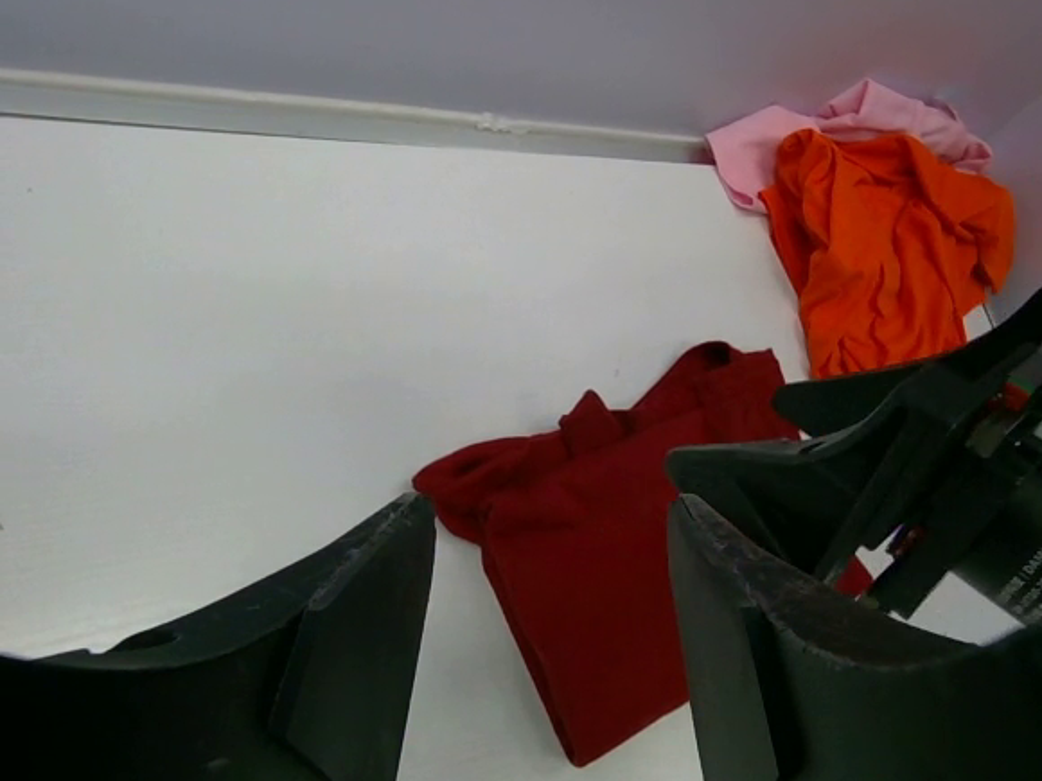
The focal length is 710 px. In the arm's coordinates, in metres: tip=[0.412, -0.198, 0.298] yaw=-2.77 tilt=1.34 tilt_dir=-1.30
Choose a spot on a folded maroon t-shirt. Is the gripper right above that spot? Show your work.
Folded maroon t-shirt: at (602, 559)
Where the gripper would land: (371, 652)
Error right in the picture ≈ 0.128 m
Error up in the picture ≈ 0.059 m
Picture right, in the arm's axes = (cos(yaw), sin(yaw)) = (cos(-2.77), sin(-2.77)) = (-0.932, -0.363)
Picture up, in the arm's axes = (-sin(yaw), cos(yaw)) = (0.363, -0.932)
Move = error right · picture right + error up · picture up = 0.128 · (-0.932, -0.363) + 0.059 · (0.363, -0.932) = (-0.098, -0.101) m
Goal = tip + move = (0.412, -0.198) + (-0.098, -0.101) = (0.314, -0.299) m
Length of the move = √((-0.098)² + (-0.101)²) = 0.141 m
Lined up (within 0.02 m)? 0.141 ≥ 0.02, so no
